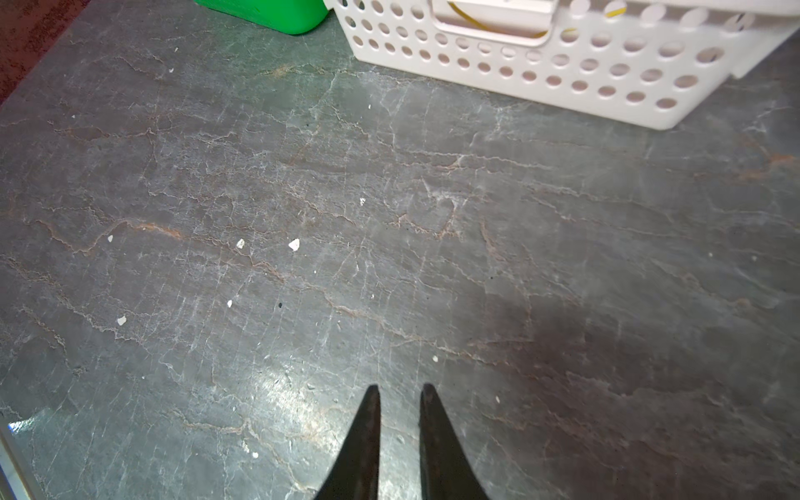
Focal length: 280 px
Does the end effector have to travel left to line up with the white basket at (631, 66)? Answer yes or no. no
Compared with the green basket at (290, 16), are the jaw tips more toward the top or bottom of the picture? bottom
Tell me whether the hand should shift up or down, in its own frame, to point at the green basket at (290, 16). up
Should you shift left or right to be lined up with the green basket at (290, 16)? left
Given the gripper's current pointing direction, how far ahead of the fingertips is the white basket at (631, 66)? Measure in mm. 107
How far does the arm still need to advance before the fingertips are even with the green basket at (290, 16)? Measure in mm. 245
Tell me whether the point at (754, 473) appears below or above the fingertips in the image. below
